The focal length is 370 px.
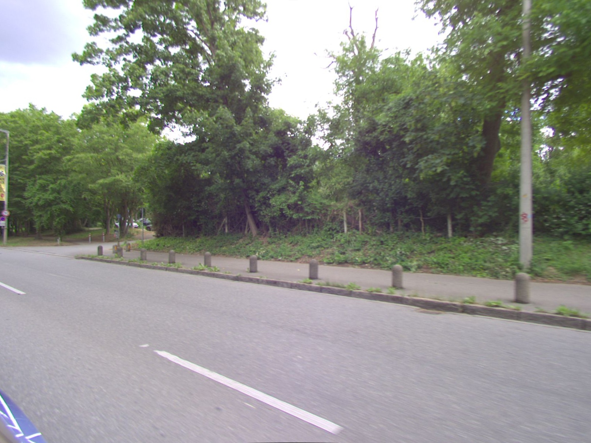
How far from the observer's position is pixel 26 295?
28.2 feet

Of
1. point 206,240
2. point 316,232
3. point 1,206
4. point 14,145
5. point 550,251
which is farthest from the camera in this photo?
point 1,206

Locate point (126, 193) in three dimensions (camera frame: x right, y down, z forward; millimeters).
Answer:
(-17129, -2768, 37360)

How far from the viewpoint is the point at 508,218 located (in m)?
11.9

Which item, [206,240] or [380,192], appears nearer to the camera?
[380,192]

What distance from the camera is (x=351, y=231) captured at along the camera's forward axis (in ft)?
53.5

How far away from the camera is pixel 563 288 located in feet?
27.0

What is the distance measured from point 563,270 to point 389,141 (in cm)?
684

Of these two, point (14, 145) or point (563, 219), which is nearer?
point (563, 219)

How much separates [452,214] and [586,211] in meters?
4.51

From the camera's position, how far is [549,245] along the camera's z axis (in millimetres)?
10420

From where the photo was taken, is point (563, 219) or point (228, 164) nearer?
point (563, 219)

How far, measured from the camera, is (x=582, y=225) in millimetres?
10116

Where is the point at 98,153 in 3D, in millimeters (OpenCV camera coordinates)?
(-20922, -6996, 39079)

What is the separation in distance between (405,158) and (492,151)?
3319 mm

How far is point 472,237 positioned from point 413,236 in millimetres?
2116

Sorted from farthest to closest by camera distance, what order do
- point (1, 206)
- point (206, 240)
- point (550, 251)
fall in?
point (1, 206)
point (206, 240)
point (550, 251)

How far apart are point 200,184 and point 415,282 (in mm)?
16134

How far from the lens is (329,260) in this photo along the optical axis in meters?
14.1

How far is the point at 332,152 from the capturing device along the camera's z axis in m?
16.5

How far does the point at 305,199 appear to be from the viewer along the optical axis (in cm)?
1684

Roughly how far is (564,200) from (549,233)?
3.37ft

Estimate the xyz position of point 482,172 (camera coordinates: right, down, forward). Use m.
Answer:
(6.03, -1.54, 11.86)
